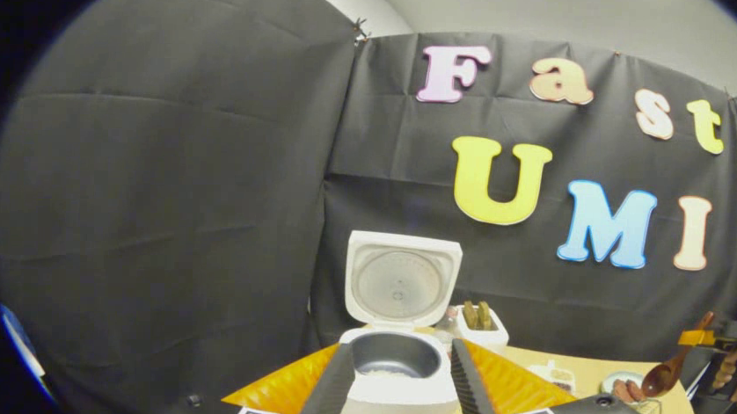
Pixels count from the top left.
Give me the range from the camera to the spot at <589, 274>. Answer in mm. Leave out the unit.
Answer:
769
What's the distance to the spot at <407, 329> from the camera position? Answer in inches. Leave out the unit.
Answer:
26.6
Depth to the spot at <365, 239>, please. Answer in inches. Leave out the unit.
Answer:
25.1
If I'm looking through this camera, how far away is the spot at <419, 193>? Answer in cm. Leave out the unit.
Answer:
112.0
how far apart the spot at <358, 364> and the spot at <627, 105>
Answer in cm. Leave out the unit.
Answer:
144.9
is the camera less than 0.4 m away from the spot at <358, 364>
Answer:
No.
